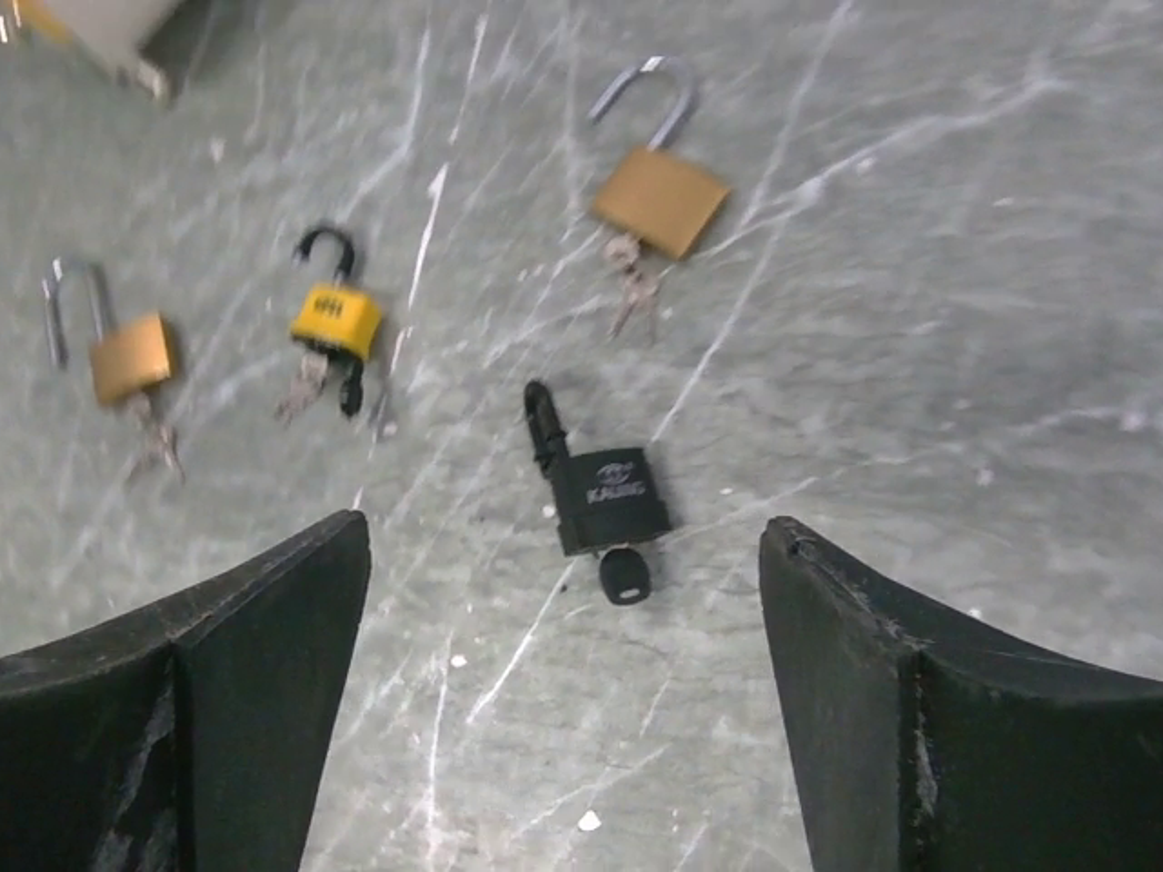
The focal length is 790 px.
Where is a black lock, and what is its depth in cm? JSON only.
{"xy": [611, 509], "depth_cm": 39.7}
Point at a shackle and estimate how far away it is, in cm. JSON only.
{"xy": [669, 64], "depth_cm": 49.3}
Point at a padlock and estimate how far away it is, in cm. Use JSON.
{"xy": [658, 200], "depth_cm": 45.5}
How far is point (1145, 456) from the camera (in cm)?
38.2
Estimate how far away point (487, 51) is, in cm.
52.7
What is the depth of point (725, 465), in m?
0.426
